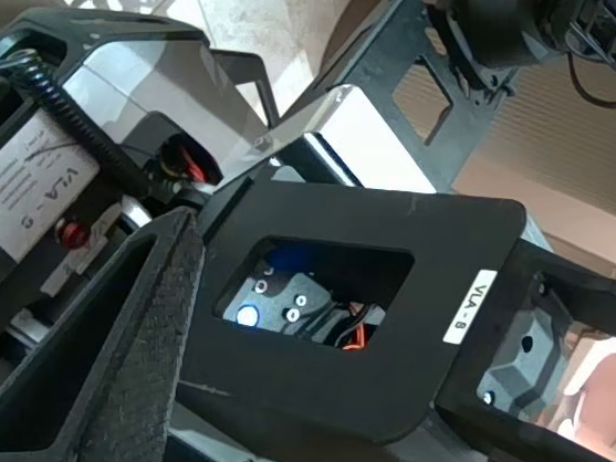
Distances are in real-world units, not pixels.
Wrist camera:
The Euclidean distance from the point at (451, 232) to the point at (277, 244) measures 5.7 inches.
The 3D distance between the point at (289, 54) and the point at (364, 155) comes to 31.8 inches.
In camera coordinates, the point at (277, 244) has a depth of 18.4 inches.
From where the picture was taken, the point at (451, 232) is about 14.0 inches away.
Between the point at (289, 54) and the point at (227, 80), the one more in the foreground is the point at (227, 80).
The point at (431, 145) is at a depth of 23.7 inches.
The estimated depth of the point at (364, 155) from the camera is 21.4 inches.
